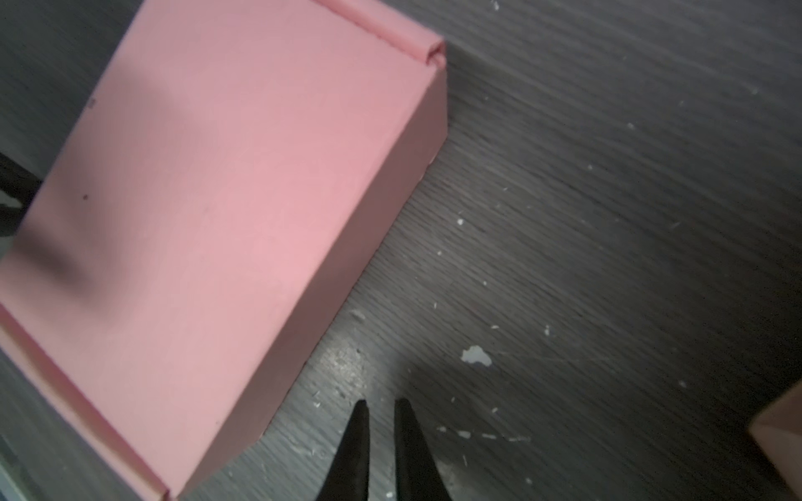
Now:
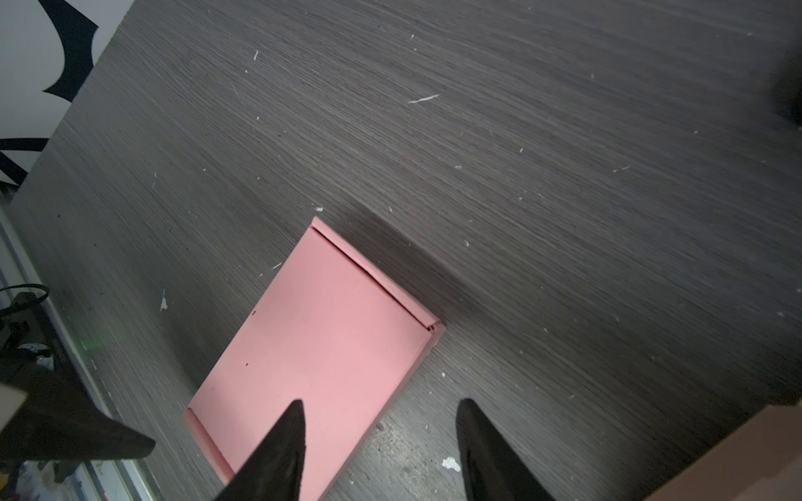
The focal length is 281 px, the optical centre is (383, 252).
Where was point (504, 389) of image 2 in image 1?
[562, 230]
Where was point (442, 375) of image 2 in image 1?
[459, 222]
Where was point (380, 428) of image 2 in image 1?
[358, 320]
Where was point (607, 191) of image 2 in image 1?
out of view
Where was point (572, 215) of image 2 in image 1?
out of view
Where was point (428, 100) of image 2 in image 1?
out of view
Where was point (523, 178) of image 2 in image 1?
out of view
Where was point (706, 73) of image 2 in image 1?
out of view
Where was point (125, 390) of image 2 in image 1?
out of view
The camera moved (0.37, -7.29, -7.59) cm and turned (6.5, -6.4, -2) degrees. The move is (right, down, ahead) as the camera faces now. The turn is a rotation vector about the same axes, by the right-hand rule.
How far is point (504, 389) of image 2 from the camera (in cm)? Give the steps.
In image 1: (562, 230)
Lens distortion: small, but non-square pixels can throw off triangulation
Depth ≈ 17.3 cm
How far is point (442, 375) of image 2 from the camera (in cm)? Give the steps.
In image 1: (459, 222)
Lens distortion: small, but non-square pixels can throw off triangulation
Depth ≈ 18.5 cm
